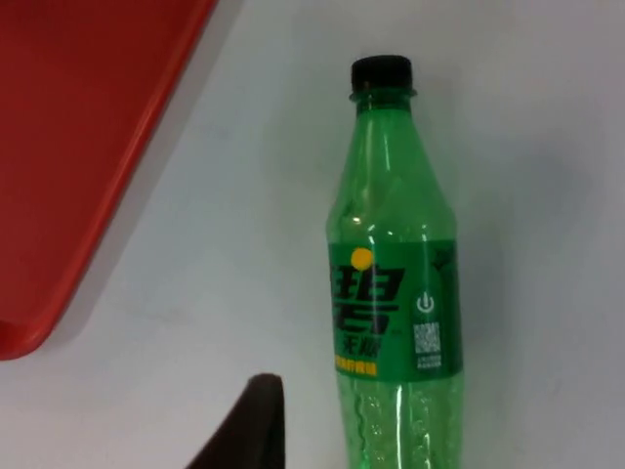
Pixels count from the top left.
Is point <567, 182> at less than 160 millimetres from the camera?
Nope
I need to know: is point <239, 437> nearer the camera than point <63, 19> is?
Yep
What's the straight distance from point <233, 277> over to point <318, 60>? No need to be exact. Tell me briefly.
About 124 millimetres, straight-line.
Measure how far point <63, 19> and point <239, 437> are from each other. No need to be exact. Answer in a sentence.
I get 293 millimetres.
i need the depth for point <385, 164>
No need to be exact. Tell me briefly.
Estimated at 271 millimetres.
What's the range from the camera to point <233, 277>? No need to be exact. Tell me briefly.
Depth: 317 millimetres.
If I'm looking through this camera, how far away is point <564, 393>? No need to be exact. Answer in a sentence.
The depth is 320 millimetres.
